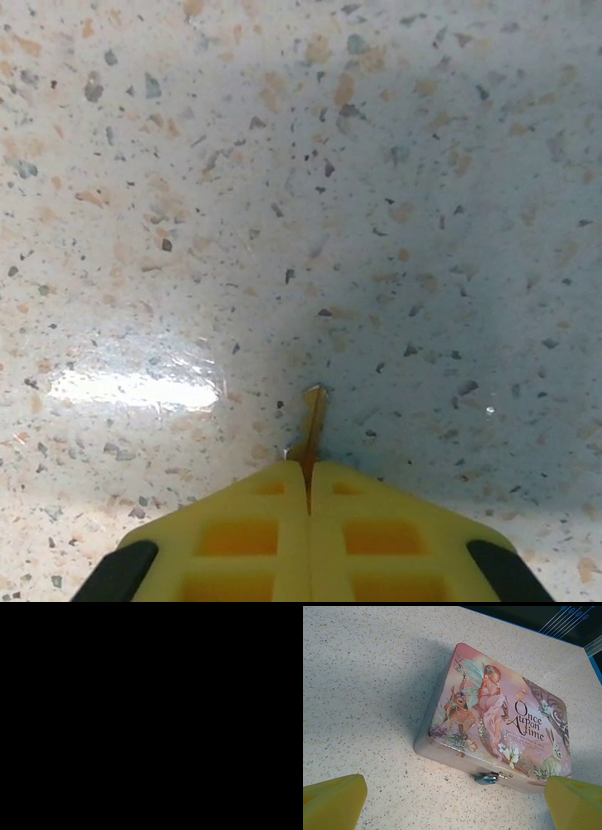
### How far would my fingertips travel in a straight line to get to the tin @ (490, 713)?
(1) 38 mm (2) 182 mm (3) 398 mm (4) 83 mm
2

